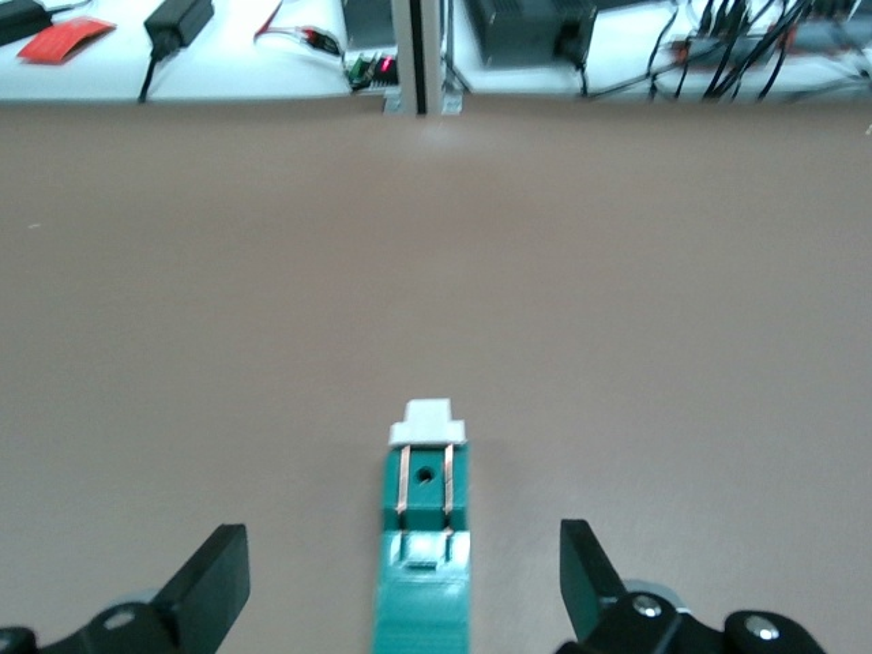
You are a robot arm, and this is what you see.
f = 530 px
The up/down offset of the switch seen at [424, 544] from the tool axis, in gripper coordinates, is 0.045 metres down.
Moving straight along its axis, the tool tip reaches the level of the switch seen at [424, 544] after 0.082 metres.
